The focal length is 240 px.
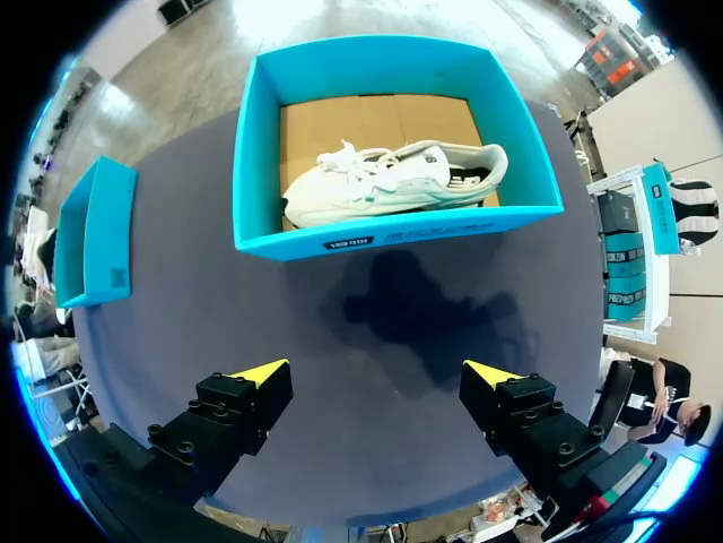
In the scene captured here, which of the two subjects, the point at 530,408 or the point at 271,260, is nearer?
the point at 530,408

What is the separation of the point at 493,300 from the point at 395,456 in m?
0.326

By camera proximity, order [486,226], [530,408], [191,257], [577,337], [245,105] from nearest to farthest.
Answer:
[530,408], [245,105], [486,226], [191,257], [577,337]

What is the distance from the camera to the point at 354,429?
339 mm

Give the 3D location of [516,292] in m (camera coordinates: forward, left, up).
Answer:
(0.359, -0.239, -0.025)

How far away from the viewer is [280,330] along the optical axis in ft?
1.094

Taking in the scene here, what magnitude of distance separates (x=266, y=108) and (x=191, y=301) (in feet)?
1.114

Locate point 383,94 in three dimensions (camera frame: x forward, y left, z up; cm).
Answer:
(33.8, -1.1, 33.3)

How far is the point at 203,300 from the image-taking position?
12.76 inches

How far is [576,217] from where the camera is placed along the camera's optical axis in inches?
14.64

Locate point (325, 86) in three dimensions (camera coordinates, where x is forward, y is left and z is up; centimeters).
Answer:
(30.0, 8.7, 32.4)

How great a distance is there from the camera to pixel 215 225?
32.6cm

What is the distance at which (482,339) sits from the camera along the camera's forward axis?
354 mm

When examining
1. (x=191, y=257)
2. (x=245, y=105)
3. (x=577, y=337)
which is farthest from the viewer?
(x=577, y=337)

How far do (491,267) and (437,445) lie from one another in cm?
33.1

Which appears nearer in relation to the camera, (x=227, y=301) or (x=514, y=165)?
(x=514, y=165)

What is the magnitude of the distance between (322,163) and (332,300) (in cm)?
18.8

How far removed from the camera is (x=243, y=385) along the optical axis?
71 millimetres

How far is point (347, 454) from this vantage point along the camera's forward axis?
1.106ft

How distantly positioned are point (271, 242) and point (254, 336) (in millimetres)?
206

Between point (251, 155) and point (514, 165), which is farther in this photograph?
point (514, 165)

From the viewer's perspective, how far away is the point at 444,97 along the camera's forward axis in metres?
0.347

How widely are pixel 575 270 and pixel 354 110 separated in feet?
1.743
